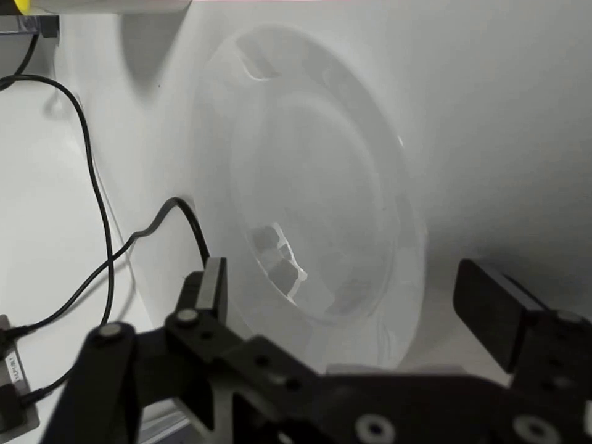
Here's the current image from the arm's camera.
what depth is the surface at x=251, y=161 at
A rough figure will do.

approx. 251 mm

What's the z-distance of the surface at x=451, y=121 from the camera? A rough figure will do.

approx. 153 mm

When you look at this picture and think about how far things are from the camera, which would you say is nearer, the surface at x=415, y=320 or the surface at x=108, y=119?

the surface at x=415, y=320

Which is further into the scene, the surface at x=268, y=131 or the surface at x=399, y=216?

the surface at x=268, y=131

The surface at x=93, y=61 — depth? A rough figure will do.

approx. 462 mm

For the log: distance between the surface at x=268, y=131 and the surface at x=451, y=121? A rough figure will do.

approx. 104 mm

